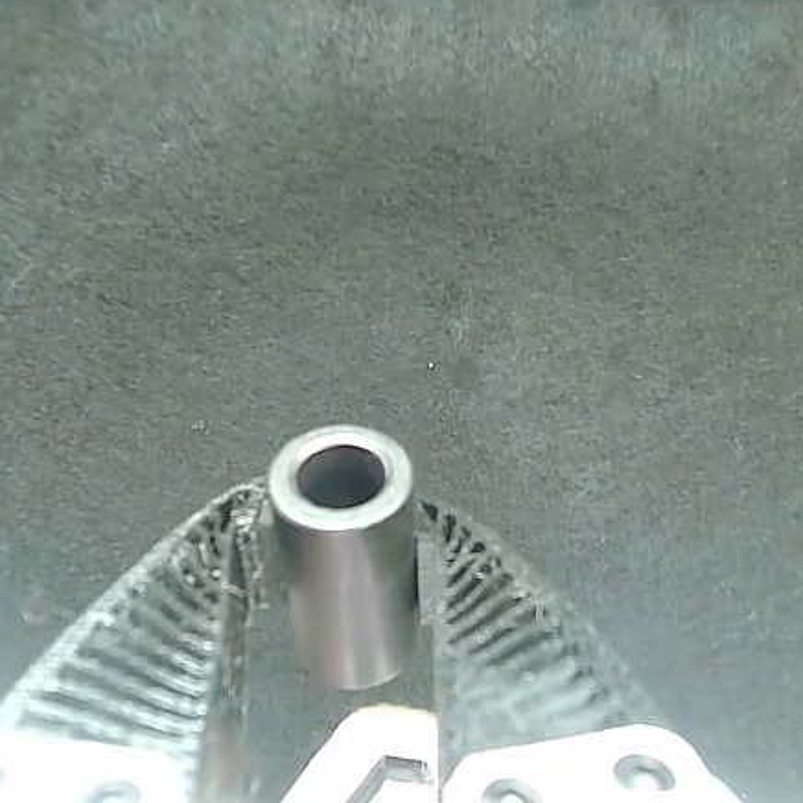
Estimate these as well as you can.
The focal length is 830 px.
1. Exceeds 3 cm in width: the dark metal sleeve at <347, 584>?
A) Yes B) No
B) No
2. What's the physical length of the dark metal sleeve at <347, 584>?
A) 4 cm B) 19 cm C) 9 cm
A) 4 cm
